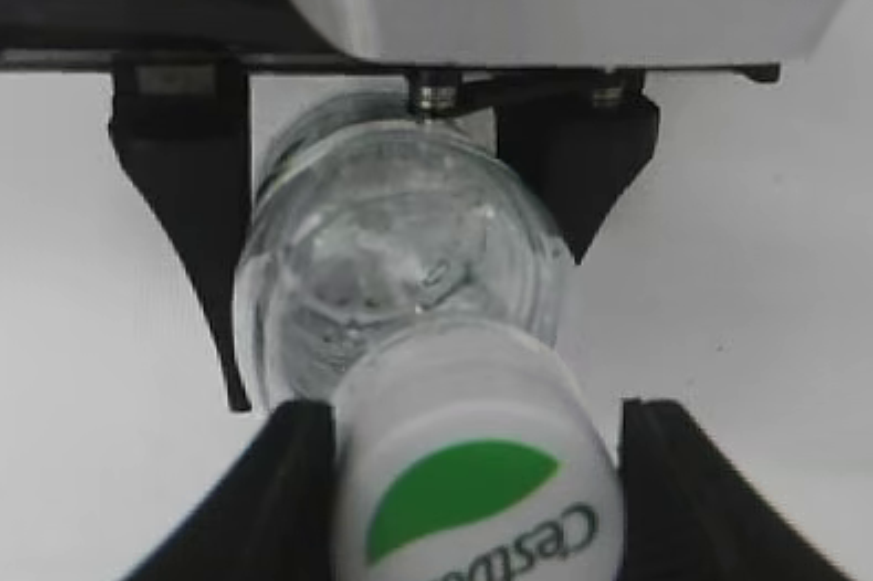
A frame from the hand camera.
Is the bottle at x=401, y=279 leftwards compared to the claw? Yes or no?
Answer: Yes
